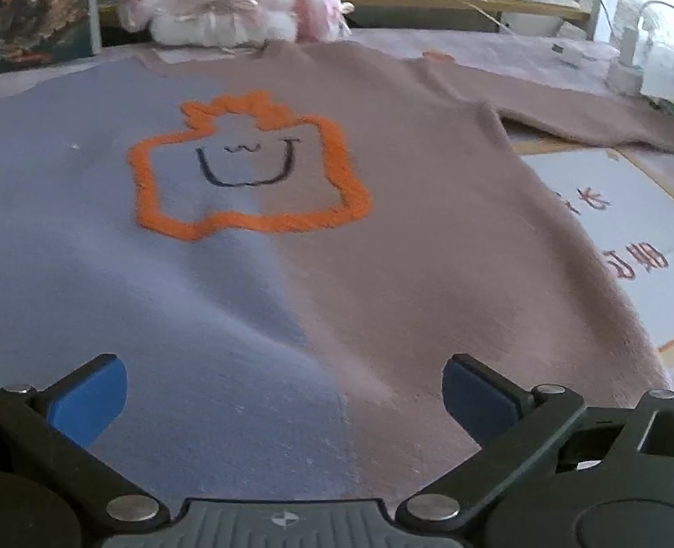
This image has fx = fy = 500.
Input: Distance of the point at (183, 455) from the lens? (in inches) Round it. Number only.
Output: 6
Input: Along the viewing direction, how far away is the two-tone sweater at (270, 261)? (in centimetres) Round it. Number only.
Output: 24
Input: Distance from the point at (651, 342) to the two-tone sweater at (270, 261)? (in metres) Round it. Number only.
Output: 0.19
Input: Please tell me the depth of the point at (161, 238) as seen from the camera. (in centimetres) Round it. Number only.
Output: 25
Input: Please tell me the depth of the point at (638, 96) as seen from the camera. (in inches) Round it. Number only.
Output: 20
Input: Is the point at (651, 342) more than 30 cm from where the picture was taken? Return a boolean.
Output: false
